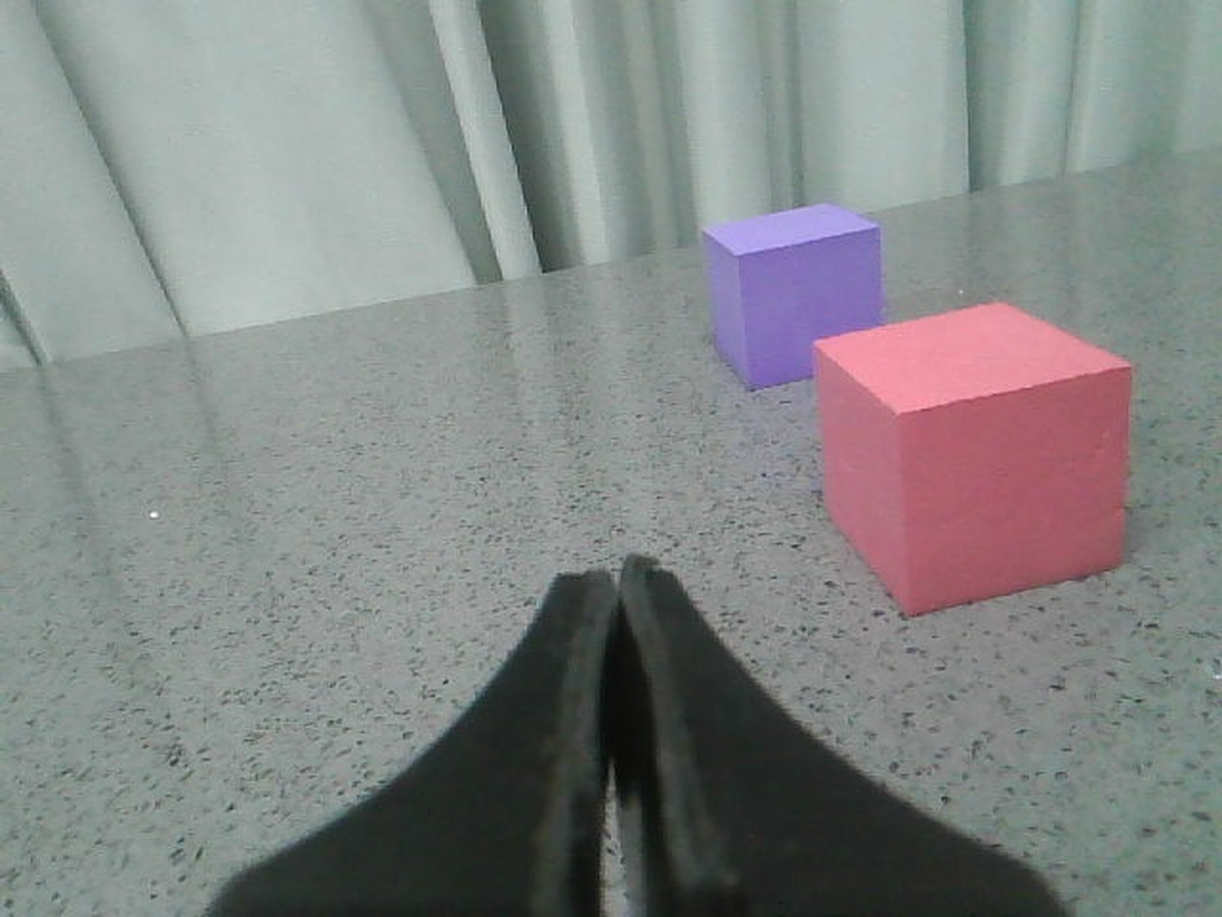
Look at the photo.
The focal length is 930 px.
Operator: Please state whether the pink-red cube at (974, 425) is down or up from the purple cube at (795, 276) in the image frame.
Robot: down
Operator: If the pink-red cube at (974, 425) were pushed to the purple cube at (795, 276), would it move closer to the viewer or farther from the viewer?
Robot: farther
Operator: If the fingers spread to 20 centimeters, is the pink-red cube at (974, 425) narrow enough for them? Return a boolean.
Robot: true
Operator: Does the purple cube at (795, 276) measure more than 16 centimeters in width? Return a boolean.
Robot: false
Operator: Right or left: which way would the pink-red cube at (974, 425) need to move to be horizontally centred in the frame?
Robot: left
